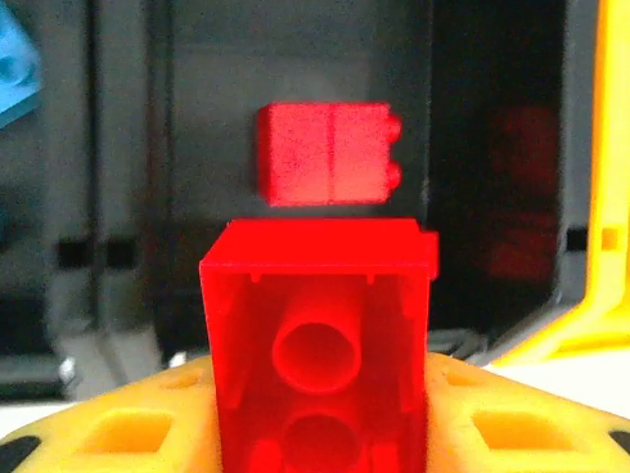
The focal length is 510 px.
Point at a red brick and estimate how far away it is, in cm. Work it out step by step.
Position in the image: (318, 320)
Endpoints: (212, 358), (423, 358)
Size in pixels = 423 - 212 = 211 px
Actual size ≈ 3.0 cm
Depth = focal length * actual size / size in pixels = 510 * 3.0 / 211 = 7.3 cm
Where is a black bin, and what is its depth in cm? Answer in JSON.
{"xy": [298, 23], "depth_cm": 18.5}
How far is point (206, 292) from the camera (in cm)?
7.0
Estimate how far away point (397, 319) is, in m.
0.074
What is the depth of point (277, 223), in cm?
8.6
